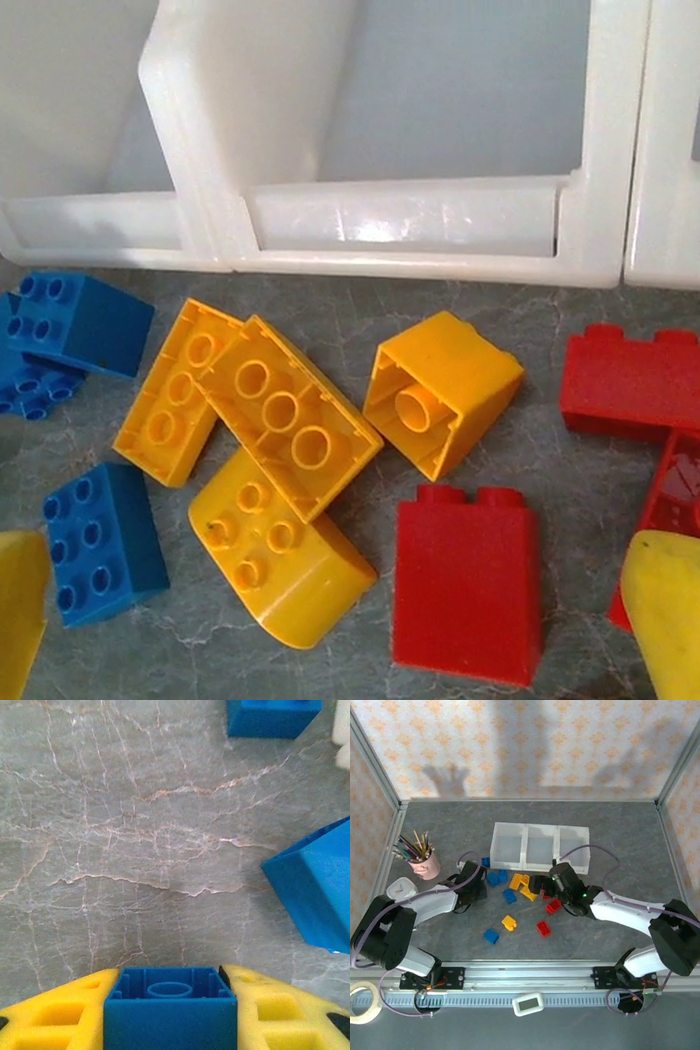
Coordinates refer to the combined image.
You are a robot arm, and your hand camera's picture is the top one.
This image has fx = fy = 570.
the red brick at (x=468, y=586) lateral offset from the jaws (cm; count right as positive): 3
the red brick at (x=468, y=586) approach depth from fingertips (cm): 3
